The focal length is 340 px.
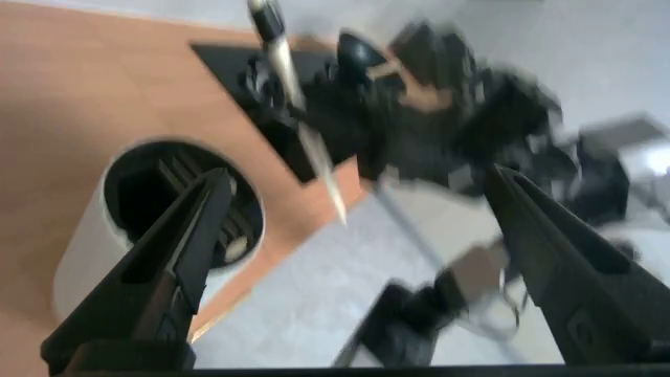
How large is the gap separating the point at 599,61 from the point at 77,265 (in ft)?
7.349

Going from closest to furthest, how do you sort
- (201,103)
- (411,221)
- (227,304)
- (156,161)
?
(156,161), (227,304), (201,103), (411,221)

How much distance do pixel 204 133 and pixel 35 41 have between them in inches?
10.70

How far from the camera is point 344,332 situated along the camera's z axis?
1668 mm

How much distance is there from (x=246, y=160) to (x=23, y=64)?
1.154 feet

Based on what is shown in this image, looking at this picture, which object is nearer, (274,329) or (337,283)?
(274,329)

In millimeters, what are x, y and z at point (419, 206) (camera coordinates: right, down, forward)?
(557, 93, 2272)

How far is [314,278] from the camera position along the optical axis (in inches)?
66.45

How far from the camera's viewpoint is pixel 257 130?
0.760m

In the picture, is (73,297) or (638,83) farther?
(638,83)

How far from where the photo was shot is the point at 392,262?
2.196 metres

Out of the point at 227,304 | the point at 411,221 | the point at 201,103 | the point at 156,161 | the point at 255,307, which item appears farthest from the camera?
the point at 411,221

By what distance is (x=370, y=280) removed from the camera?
6.562 feet

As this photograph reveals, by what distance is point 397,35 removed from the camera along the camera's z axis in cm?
167.2

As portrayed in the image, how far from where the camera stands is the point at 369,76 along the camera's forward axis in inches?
38.41

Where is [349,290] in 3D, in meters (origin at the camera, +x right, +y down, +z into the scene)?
(0.072, 0.527, 1.833)

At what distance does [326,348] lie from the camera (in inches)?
61.10

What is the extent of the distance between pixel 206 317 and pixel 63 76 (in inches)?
16.43

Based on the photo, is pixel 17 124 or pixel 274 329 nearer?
pixel 17 124

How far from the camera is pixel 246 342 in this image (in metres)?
1.286

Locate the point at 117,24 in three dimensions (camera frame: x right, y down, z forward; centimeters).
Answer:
(-42.6, -32.8, 65.2)

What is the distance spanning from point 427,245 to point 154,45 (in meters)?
2.057

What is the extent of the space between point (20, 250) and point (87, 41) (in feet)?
1.307
